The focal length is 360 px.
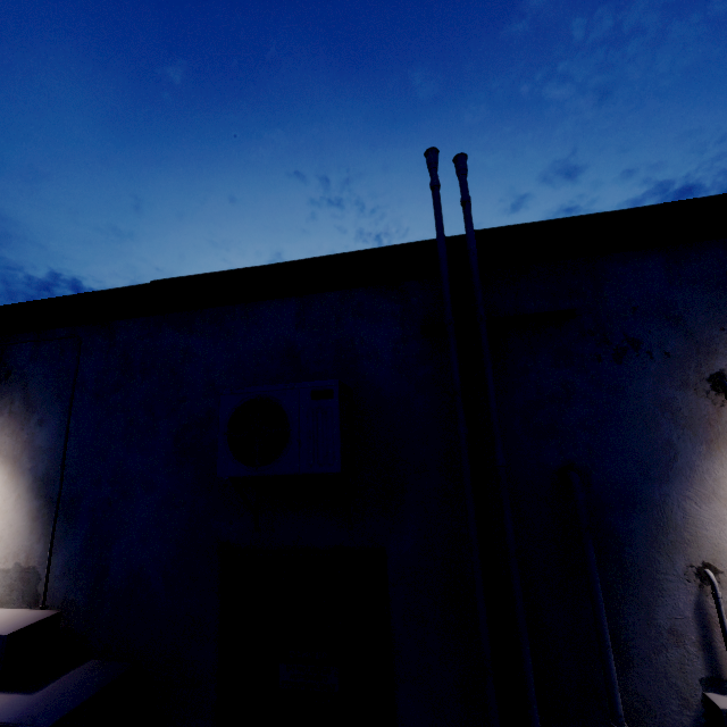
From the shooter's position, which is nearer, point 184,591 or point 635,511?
point 635,511

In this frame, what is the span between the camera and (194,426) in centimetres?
276

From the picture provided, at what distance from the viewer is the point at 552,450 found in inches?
87.7

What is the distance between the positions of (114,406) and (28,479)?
92 cm

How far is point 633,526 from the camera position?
2.06 m

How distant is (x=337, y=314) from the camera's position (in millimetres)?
2721

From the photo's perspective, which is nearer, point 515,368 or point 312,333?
point 515,368

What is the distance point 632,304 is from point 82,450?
163 inches

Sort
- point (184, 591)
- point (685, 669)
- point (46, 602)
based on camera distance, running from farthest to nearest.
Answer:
point (46, 602)
point (184, 591)
point (685, 669)

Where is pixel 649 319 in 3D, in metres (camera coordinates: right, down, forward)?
(1.79, -0.27, 2.28)

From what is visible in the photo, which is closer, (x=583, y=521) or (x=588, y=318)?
(x=583, y=521)

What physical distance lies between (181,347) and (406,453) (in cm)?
198

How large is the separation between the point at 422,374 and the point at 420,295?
1.89ft

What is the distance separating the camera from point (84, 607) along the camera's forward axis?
2.62 meters

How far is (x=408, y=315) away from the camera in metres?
2.61

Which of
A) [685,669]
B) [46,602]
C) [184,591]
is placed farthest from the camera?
[46,602]

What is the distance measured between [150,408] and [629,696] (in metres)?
3.51

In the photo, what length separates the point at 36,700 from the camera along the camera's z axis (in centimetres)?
209

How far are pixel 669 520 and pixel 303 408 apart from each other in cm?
216

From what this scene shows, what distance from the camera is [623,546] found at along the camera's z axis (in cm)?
205

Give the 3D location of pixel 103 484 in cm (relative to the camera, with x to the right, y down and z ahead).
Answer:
(-201, 93, 281)

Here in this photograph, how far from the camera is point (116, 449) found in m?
2.85

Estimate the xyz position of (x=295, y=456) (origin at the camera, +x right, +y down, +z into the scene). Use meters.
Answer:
(-0.39, 0.54, 2.12)
